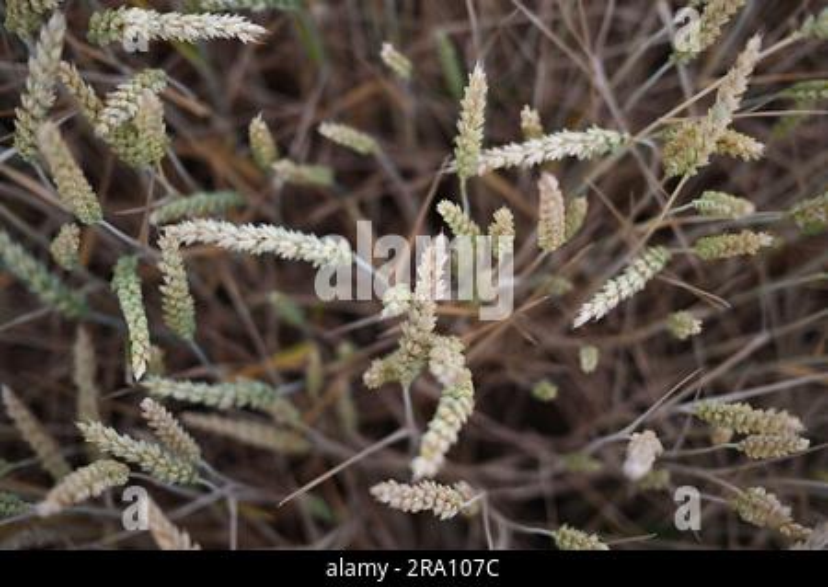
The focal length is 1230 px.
Measure the width of the pale yellow wheat ear seen at [264, 241] from the image. Measure in inches. Just the number.
Answer: 0.5
So how far away from us is the pale yellow wheat ear seen at [264, 241] in this picture? Measure in inches. Just the number.
Answer: 22.0
What's the biggest dimension of the pale yellow wheat ear seen at [264, 241]? Measure in inches. Just the number.
Answer: 3.3
